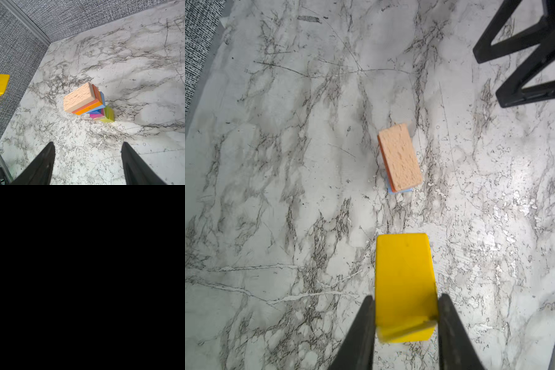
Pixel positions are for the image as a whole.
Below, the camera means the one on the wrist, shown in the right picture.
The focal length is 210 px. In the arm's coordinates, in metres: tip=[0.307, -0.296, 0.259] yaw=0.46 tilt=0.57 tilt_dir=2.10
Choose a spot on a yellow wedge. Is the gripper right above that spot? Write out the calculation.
Yellow wedge: at (403, 272)
Where the gripper would land: (399, 309)
Offset right in the picture ≈ 0.001 m
Offset up in the picture ≈ 0.013 m
Picture right, in the arm's axes = (cos(yaw), sin(yaw)) = (cos(0.46), sin(0.46)) = (0.896, 0.444)
Picture up, in the arm's axes = (-sin(yaw), cos(yaw)) = (-0.444, 0.896)
Move = offset right × picture right + offset up × picture up = 0.001 × (0.896, 0.444) + 0.013 × (-0.444, 0.896) = (-0.005, 0.012) m
New position = tip + move = (0.307, -0.296) + (-0.005, 0.012) = (0.302, -0.284) m
Distance to move = √((-0.005)² + 0.012²) = 0.013 m
Lined up (within 0.02 m)? 0.013 < 0.02, so yes
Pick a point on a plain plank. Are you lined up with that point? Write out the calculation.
Plain plank: at (399, 156)
Where the gripper would land: (399, 309)
Offset right in the picture ≈ -0.003 m
Offset up in the picture ≈ 0.092 m
Picture right, in the arm's axes = (cos(yaw), sin(yaw)) = (cos(0.46), sin(0.46)) = (0.896, 0.444)
Picture up, in the arm's axes = (-sin(yaw), cos(yaw)) = (-0.444, 0.896)
Move = offset right × picture right + offset up × picture up = -0.003 × (0.896, 0.444) + 0.092 × (-0.444, 0.896) = (-0.044, 0.081) m
New position = tip + move = (0.307, -0.296) + (-0.044, 0.081) = (0.263, -0.215) m
Distance to move = √((-0.044)² + 0.081²) = 0.092 m
Lined up (within 0.02 m)? 0.092 ≥ 0.02, so no
